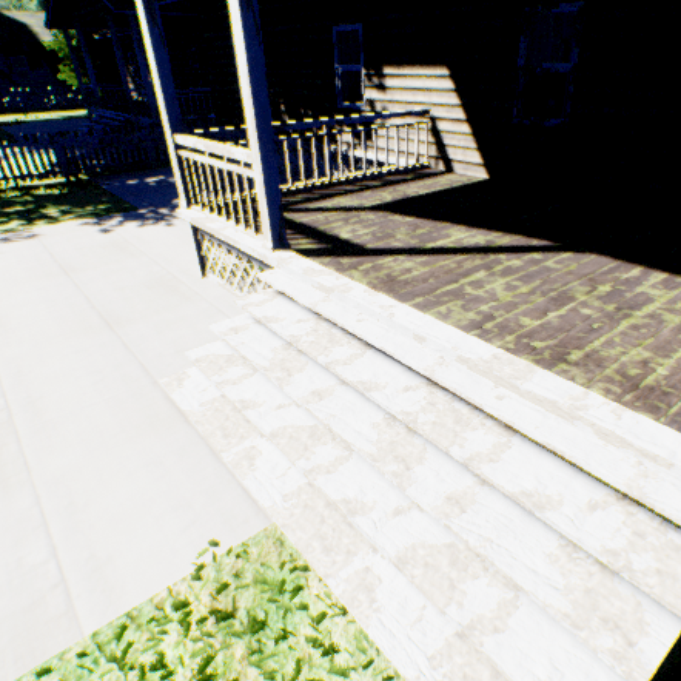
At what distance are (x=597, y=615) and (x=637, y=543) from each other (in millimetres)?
411

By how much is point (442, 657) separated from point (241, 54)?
202 inches

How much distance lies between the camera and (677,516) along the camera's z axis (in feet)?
7.28

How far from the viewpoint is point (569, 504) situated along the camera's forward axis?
259 centimetres

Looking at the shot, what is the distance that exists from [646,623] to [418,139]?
904 centimetres

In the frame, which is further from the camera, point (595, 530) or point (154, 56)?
point (154, 56)

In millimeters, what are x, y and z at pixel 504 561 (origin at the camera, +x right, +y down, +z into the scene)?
(888, 1186, 2549)

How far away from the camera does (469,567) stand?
109 inches

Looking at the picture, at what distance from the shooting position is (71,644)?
9.89 ft

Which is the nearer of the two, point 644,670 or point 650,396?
point 644,670

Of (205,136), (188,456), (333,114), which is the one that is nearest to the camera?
(188,456)

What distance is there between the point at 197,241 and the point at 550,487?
21.2 ft

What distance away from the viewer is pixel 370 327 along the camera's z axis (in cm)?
412

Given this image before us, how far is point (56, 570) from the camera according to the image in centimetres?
347

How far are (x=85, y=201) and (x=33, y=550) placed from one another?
37.2 ft

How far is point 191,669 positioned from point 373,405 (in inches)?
78.4

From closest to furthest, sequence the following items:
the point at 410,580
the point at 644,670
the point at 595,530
the point at 644,670 → the point at 595,530 → the point at 410,580

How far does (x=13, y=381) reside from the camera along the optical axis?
5.66 m

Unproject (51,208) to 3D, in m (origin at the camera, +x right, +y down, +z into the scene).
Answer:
(-6.72, -3.10, 12.42)

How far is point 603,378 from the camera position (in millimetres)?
3229

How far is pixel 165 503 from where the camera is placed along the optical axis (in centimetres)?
392

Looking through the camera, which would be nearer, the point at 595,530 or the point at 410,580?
the point at 595,530

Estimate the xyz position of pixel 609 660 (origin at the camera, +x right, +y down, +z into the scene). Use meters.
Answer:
(1.21, 1.43, 2.08)
